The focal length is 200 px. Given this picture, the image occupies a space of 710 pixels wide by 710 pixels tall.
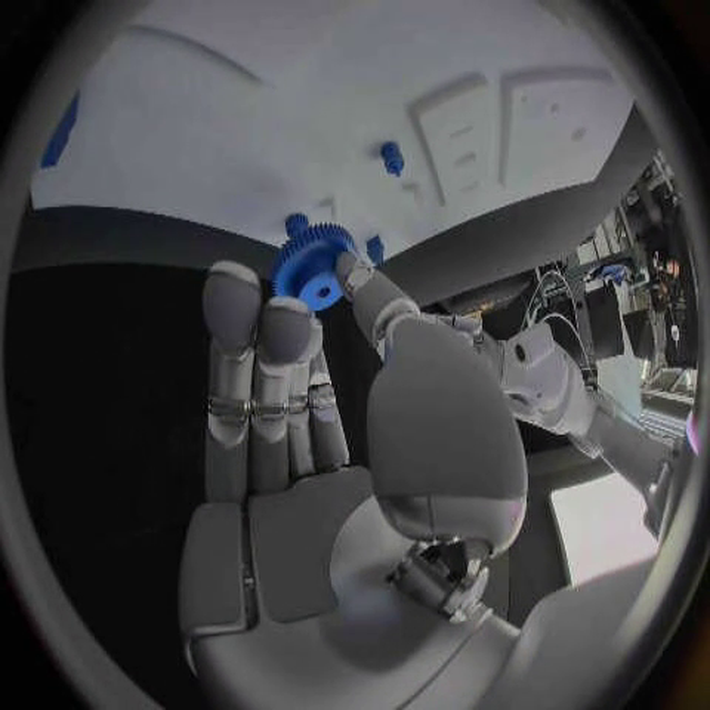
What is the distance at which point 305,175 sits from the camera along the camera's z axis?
4.87 inches

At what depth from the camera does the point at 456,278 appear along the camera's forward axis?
0.44m

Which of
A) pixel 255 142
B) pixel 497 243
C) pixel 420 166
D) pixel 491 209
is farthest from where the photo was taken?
pixel 497 243

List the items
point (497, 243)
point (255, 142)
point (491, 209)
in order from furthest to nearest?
point (497, 243)
point (491, 209)
point (255, 142)

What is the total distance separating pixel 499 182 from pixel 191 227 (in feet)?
0.97

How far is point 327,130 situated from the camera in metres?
0.09

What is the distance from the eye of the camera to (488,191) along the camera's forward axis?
15.3cm

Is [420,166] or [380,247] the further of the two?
[380,247]

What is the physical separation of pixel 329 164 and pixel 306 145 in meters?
0.02

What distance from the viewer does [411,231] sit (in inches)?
8.81

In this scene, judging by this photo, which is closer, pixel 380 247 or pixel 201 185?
pixel 201 185

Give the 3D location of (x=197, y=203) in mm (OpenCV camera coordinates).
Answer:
(-116, -93, 110)

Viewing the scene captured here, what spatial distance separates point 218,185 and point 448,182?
18.8 centimetres

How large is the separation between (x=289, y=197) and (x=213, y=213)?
0.07 m

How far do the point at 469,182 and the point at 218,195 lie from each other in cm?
21.5

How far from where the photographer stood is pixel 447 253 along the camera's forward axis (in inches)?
11.91

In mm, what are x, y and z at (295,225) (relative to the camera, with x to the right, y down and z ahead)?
(-47, -91, 158)

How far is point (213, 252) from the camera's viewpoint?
176mm

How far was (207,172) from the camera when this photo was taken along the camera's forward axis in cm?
9.2

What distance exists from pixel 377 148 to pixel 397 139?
1.5 centimetres

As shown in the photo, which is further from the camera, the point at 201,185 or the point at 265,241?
the point at 265,241

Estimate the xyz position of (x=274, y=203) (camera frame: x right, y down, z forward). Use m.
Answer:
(-0.062, -0.100, 0.141)

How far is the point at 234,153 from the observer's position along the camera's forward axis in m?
0.09
